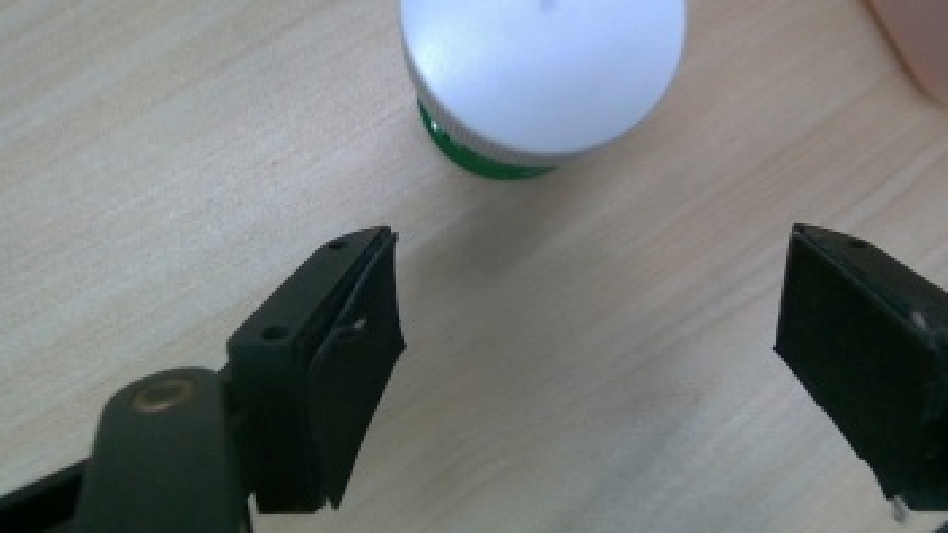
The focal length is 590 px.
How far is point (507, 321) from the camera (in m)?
0.135
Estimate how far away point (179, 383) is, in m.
0.066
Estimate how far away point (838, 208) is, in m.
0.149
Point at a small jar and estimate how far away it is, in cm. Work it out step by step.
Position in the image: (542, 30)
Edges: (402, 41), (682, 41)
Size in pixels = 682 - 402 = 280 px
Actual size ≈ 3.9 cm
Depth = focal length · actual size / size in pixels = 590 · 3.9 / 280 = 8.2 cm
